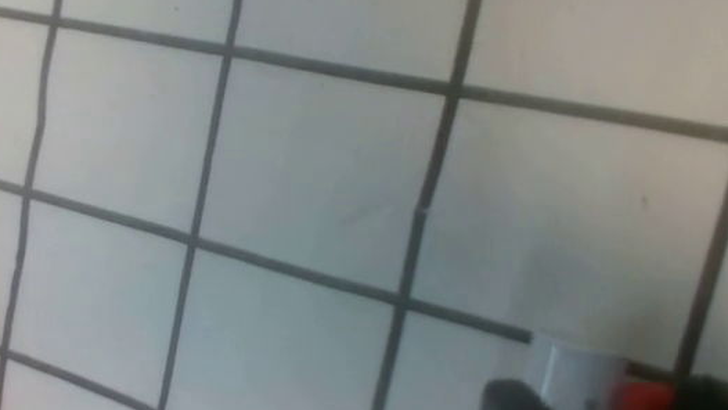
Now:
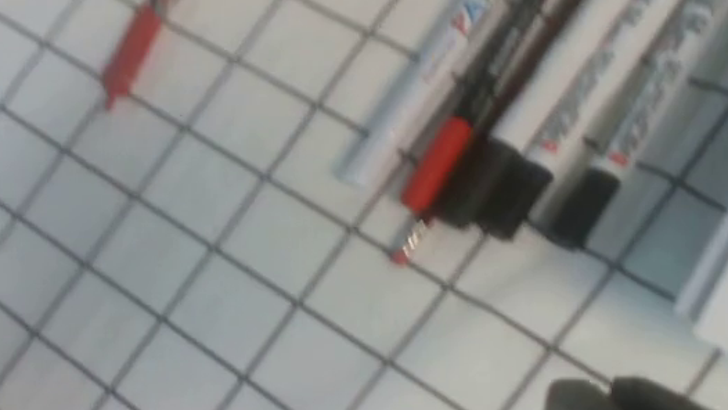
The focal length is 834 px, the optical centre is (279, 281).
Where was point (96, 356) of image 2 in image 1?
out of view
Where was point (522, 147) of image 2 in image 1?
out of view
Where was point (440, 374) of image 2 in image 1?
out of view
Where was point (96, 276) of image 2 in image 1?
out of view
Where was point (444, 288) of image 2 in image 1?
out of view
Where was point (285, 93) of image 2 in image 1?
out of view
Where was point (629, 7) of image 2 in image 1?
out of view
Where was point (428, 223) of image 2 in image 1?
out of view
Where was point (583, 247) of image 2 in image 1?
out of view
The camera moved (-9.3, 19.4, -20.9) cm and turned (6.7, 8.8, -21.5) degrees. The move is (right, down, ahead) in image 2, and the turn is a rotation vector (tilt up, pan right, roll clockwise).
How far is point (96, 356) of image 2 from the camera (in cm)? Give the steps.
In image 1: out of view, so can't triangulate
Depth ≈ 38.5 cm
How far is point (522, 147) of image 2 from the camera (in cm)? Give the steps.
In image 1: out of view, so can't triangulate
Depth ≈ 33.6 cm
